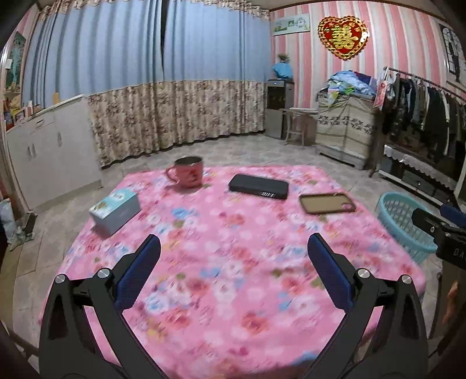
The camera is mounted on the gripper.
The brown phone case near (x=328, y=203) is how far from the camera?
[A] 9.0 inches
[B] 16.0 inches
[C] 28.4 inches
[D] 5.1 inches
[B] 16.0 inches
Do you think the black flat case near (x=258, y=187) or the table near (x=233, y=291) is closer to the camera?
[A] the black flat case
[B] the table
[B] the table
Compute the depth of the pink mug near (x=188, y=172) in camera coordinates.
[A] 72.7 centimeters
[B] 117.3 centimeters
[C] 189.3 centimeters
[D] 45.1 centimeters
[D] 45.1 centimeters
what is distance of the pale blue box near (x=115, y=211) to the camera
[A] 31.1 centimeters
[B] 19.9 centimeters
[A] 31.1 centimeters
